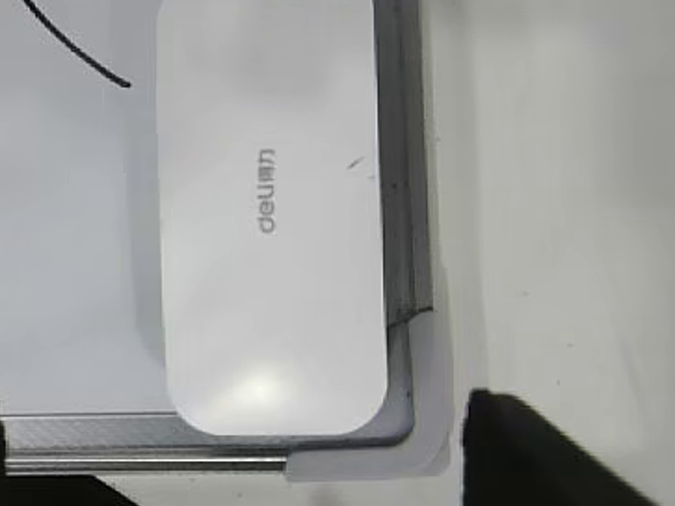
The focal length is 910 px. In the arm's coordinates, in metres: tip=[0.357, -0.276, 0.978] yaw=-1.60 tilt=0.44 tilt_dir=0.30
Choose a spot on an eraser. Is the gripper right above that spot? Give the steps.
Eraser: pixel (276, 253)
Where the gripper would land: (287, 354)
Offset right in the image ≈ -0.003 m
Offset up in the image ≈ 0.027 m
Image right, in the arm's axes = (cos(yaw), sin(yaw)) = (cos(-1.60), sin(-1.60)) = (-0.029, -1.000)
Image up, in the arm's axes = (-sin(yaw), cos(yaw)) = (1.000, -0.029)
Move = offset right * image right + offset up * image up = -0.003 * (-0.029, -1.000) + 0.027 * (1.000, -0.029) = (0.027, 0.002) m
Target = tip + move = (0.357, -0.276) + (0.027, 0.002) = (0.384, -0.274) m
Distance to move = sqrt(0.027^2 + 0.002^2) = 0.027 m
Lined up (within 0.02 m)? 0.027 >= 0.02, so no
